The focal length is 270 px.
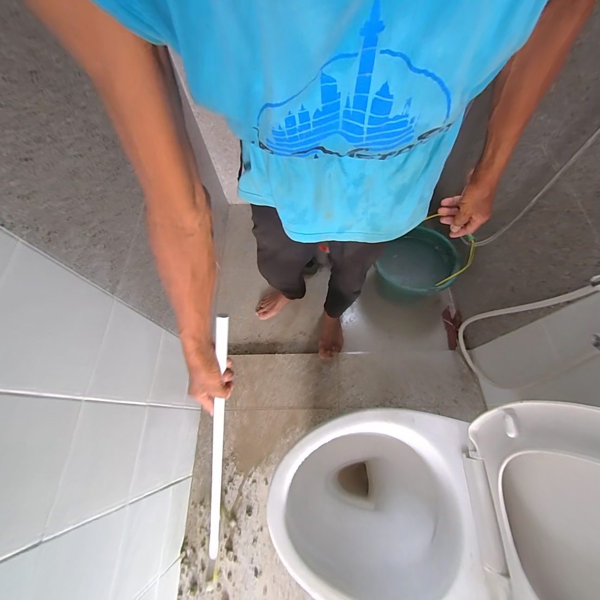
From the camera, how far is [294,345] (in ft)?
3.58

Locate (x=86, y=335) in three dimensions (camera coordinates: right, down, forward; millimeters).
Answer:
(-391, 64, 490)

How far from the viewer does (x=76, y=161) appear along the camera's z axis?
0.47 meters

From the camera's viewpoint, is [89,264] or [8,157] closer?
[8,157]

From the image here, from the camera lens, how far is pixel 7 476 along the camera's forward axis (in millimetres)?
359

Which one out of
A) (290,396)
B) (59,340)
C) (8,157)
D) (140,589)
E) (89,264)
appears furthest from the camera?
(290,396)

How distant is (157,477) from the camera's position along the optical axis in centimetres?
69.4

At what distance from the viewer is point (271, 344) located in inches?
43.50

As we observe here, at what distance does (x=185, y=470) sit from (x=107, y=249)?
70.4 cm

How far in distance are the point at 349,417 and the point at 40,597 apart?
1.859 feet

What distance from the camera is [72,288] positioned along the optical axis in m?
0.46

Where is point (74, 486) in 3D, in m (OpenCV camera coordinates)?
(-0.383, 0.316, 0.453)

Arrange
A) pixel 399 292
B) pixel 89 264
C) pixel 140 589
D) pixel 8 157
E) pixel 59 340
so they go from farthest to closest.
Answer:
pixel 399 292 → pixel 140 589 → pixel 89 264 → pixel 59 340 → pixel 8 157

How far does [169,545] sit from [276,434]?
397mm

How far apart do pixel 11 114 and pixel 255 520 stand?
1082mm

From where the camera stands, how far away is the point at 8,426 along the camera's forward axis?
364 millimetres

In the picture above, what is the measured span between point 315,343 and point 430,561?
2.216ft

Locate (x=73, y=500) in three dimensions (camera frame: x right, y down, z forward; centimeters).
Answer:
(-38.3, 33.9, 45.0)

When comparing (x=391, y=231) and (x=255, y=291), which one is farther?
(x=255, y=291)

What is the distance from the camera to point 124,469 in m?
0.57

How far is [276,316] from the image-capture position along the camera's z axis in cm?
115.3

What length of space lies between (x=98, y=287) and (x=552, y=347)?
40.51 inches

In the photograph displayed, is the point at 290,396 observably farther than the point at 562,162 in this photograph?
Yes
